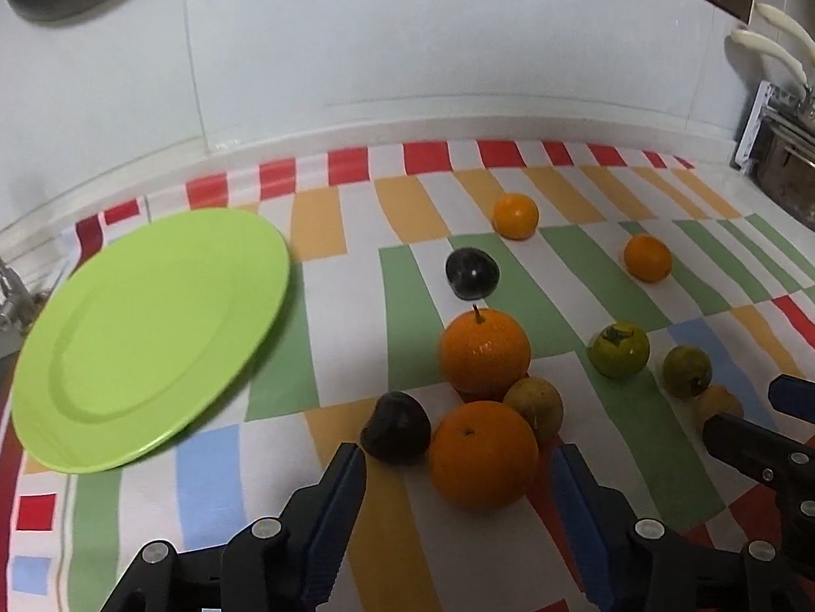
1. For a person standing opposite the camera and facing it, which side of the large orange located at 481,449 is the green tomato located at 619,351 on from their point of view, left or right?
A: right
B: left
B
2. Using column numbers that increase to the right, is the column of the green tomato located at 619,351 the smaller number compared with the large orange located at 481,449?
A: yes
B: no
B
